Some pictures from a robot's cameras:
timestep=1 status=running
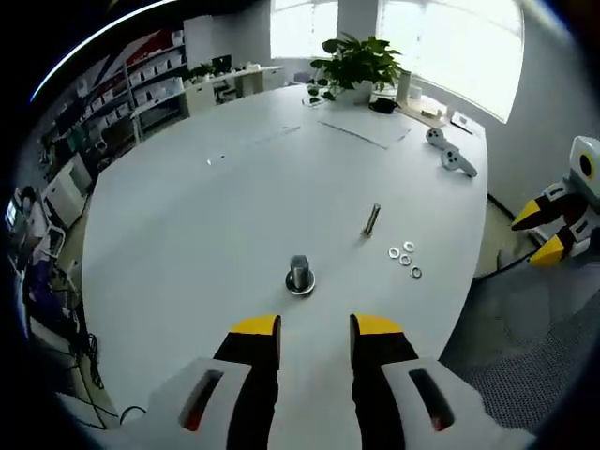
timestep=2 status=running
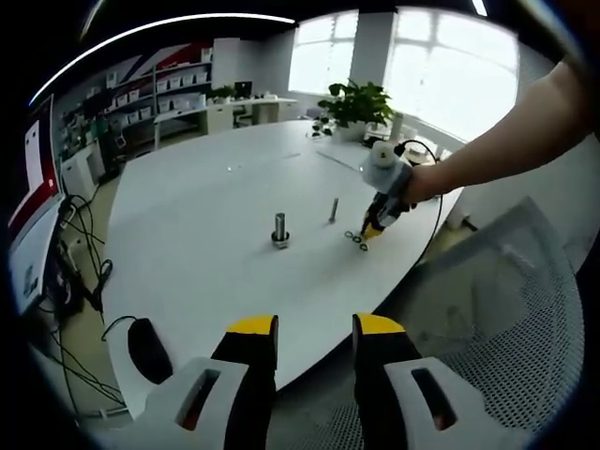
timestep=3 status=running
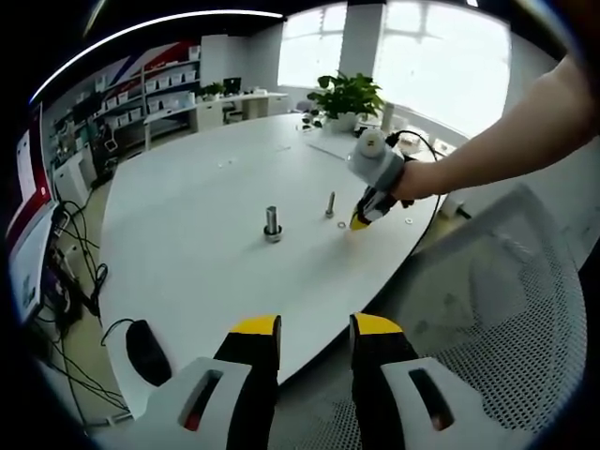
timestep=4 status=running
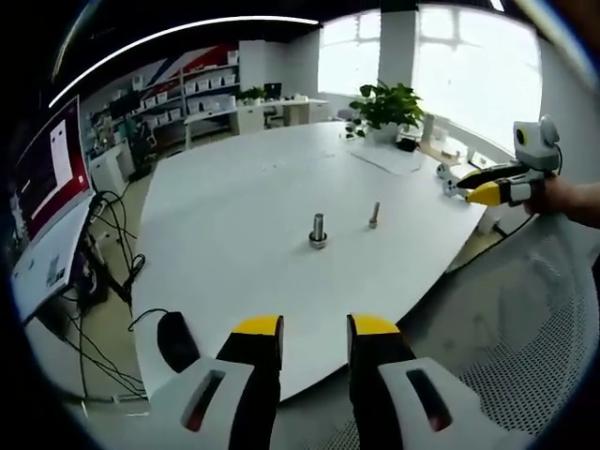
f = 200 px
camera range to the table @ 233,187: 0.559 meters
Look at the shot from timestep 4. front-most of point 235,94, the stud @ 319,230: The stud @ 319,230
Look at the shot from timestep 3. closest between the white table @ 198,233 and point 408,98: The white table @ 198,233
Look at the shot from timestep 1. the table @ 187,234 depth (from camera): 0.293 meters
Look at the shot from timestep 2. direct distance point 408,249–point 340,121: 0.781 meters
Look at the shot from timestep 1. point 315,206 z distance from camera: 0.338 meters
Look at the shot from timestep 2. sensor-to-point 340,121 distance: 0.906 meters
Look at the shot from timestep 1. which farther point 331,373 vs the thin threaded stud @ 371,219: The thin threaded stud @ 371,219
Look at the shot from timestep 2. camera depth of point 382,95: 0.847 meters
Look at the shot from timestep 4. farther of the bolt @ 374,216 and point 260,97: Point 260,97
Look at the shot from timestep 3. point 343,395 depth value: 0.191 meters
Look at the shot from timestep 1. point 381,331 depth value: 0.081 meters
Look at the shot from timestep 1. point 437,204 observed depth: 0.357 meters
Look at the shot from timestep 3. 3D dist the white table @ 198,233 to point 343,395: 0.386 meters
